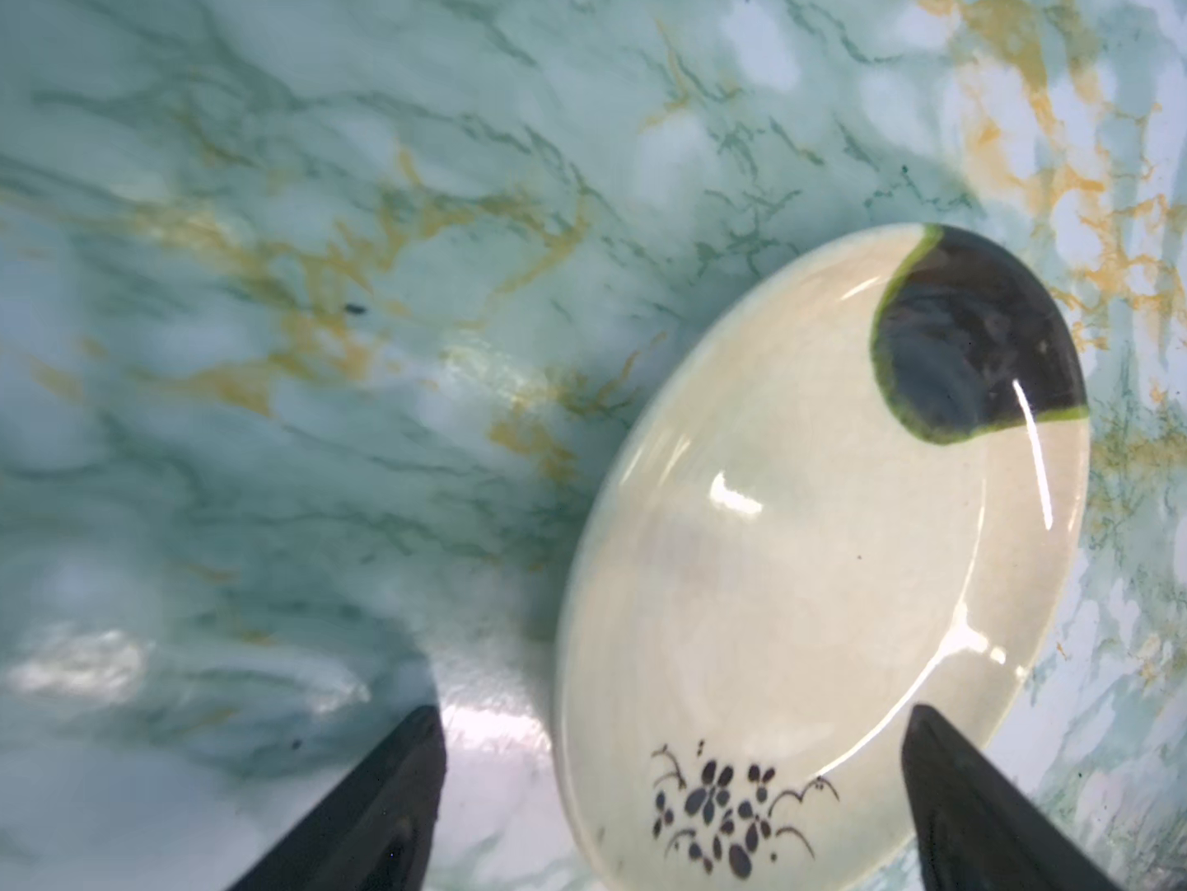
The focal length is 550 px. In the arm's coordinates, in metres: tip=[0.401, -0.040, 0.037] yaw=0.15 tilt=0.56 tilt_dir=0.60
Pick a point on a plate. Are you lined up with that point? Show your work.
Plate: pixel (787, 575)
Where the gripper would land: (623, 680)
Gap right in the image ≈ 0.044 m
Gap up in the image ≈ 0.008 m
Image right, in the arm's axes = (cos(yaw), sin(yaw)) = (cos(0.15), sin(0.15)) = (0.989, 0.149)
Image up, in the arm's axes = (-sin(yaw), cos(yaw)) = (-0.149, 0.989)
Move = gap right × image right + gap up × image up = 0.044 × (0.989, 0.149) + 0.008 × (-0.149, 0.989) = (0.042, 0.014) m
Goal = tip + move = (0.401, -0.040) + (0.042, 0.014) = (0.443, -0.026) m
Distance to move = √(0.042² + 0.014²) = 0.044 m
Lined up (within 0.02 m)? 0.044 ≥ 0.02, so no
